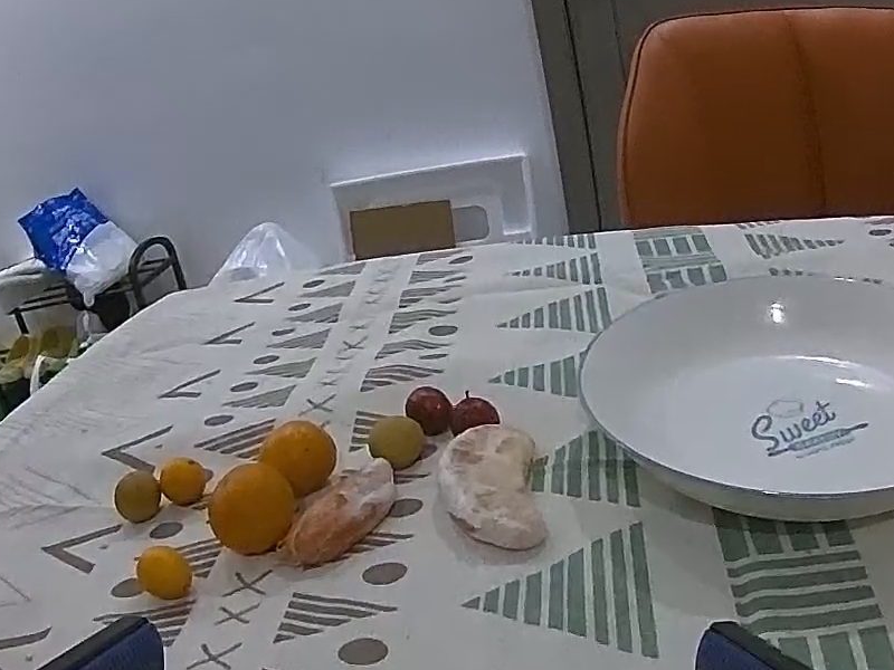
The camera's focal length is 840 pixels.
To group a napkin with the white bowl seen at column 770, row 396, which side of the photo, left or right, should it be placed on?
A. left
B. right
B
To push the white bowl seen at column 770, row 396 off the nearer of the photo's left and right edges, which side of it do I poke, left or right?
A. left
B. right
A
